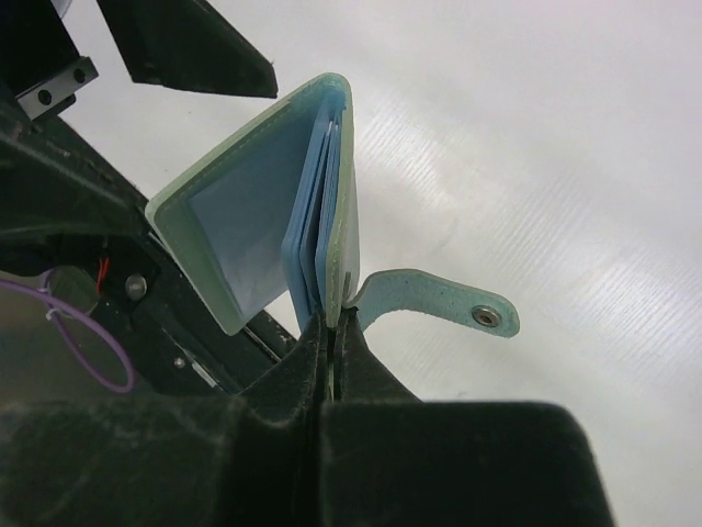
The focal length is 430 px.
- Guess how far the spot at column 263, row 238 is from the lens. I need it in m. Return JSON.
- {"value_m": 0.174}
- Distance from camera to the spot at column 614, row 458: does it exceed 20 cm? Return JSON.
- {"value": true}
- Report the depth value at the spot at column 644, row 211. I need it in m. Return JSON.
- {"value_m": 0.336}
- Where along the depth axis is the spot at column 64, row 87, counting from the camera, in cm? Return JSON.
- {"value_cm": 18.2}
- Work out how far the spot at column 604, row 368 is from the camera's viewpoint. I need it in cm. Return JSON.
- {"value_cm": 34.4}
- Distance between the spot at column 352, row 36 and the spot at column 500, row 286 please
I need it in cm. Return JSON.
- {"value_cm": 27.6}
